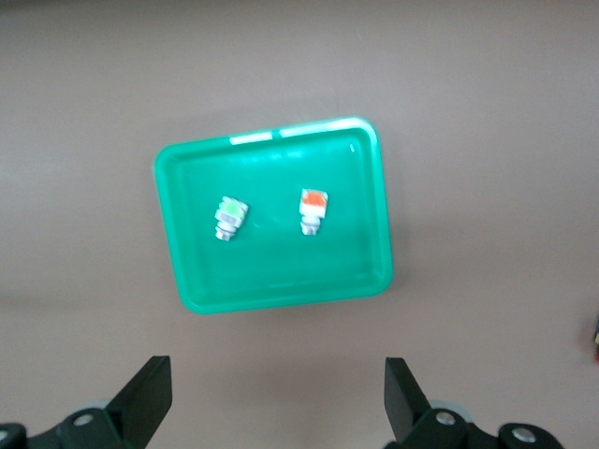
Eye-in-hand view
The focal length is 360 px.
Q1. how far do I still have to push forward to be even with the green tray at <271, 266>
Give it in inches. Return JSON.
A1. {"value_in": 16}

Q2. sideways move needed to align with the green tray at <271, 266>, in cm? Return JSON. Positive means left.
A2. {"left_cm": 4}

